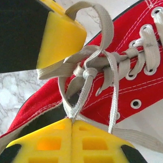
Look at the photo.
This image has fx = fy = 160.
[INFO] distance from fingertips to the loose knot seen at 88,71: 1.5in
